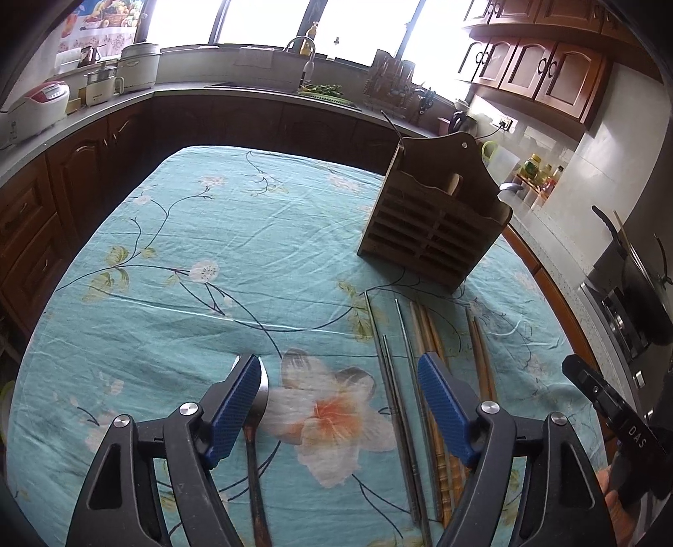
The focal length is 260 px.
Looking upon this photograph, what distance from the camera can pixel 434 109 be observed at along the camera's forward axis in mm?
1424

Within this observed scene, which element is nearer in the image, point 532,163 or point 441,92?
point 532,163

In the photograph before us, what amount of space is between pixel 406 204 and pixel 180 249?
0.265 meters

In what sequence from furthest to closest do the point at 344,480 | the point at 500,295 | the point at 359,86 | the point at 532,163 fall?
the point at 359,86
the point at 532,163
the point at 500,295
the point at 344,480

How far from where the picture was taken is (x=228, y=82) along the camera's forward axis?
3.862ft

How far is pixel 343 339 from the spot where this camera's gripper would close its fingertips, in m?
0.118

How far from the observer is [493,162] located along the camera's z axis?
105.9 centimetres

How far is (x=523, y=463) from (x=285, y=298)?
0.328 m

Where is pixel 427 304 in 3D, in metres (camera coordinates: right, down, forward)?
(0.112, 0.020, 0.319)

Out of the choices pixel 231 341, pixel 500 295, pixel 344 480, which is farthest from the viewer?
pixel 500 295

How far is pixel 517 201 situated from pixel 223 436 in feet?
3.555

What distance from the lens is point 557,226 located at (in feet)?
2.514

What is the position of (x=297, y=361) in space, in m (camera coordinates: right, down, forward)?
(-0.036, 0.062, 0.217)

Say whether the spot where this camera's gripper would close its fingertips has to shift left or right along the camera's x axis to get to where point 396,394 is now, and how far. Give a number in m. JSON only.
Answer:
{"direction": "right", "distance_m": 0.052}

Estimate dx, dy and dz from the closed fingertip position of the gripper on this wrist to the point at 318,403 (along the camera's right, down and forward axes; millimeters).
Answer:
(-17, 58, 66)

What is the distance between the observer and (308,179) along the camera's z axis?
0.455 metres

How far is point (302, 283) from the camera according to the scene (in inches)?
11.03

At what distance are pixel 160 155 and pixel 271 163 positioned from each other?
1.102 meters

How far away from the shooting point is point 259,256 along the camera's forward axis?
0.940 feet

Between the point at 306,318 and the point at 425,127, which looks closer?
the point at 306,318

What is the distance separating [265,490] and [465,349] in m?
0.263

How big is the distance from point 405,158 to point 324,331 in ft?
0.759

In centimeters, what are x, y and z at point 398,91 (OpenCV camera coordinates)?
(37.9, -127.1, 128.8)

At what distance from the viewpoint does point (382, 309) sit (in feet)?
0.949

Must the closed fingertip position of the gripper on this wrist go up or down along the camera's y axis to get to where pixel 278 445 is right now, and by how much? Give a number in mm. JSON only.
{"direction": "down", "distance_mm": 80}

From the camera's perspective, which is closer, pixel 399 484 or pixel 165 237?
pixel 399 484

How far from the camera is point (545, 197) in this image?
32.63 inches
